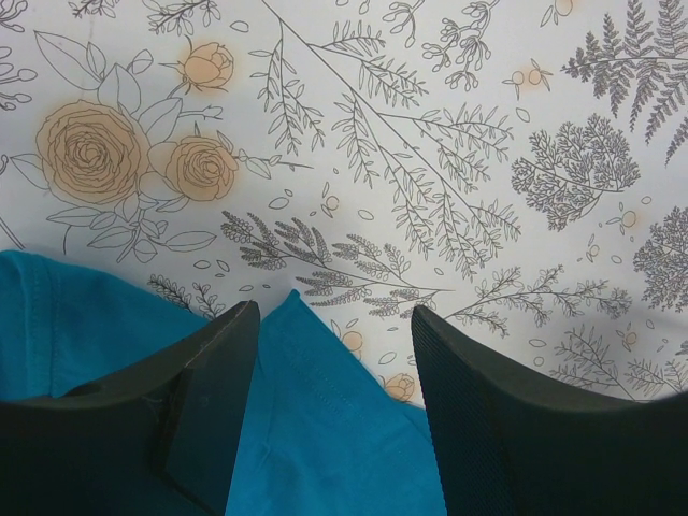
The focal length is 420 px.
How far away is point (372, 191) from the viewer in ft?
0.62

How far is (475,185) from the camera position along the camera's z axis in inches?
7.89

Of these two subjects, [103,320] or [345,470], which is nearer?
[103,320]

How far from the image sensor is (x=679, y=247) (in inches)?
9.31

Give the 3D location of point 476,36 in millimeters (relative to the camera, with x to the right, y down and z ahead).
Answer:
(62, -100, 185)

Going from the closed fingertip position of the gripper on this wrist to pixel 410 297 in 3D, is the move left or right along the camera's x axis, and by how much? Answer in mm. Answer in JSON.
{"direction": "right", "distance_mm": 38}

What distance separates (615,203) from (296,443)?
0.20 m

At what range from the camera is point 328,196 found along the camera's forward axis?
186 millimetres

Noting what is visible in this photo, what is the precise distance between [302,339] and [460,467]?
11.2 cm

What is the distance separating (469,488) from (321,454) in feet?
0.44

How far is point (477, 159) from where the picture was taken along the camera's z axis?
0.649 ft

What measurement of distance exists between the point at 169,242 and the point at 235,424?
8.8cm

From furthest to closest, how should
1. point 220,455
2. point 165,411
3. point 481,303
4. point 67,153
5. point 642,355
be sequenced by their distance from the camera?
1. point 642,355
2. point 481,303
3. point 67,153
4. point 220,455
5. point 165,411

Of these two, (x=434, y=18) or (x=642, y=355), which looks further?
(x=642, y=355)

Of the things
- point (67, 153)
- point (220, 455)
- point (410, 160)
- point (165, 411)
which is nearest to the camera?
point (165, 411)

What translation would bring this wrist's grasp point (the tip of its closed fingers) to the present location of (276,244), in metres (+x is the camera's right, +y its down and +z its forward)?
(-0.024, -0.026, 0.037)

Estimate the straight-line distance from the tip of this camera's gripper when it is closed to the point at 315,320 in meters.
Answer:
0.05

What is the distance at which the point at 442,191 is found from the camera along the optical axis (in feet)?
0.65

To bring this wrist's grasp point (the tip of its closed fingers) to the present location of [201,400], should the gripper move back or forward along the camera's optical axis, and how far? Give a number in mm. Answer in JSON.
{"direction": "back", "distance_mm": 59}

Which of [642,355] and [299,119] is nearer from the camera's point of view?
[299,119]

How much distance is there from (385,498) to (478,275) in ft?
0.41

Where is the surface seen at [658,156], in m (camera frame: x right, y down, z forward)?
(0.171, -0.056, 0.220)

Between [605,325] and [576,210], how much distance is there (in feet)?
0.24

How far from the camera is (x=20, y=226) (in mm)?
162

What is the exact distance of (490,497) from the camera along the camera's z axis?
7.3 centimetres

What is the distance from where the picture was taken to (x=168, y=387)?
7.5 cm

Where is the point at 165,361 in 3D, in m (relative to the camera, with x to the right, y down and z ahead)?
(-0.037, 0.022, 0.091)
